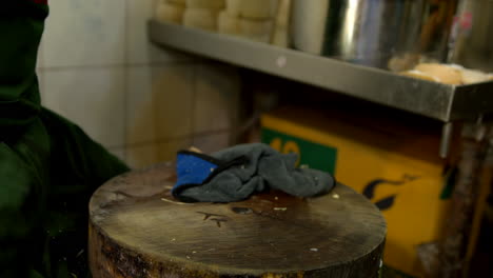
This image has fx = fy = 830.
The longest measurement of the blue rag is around 8.7 inches.
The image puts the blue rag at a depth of 45.9 inches.
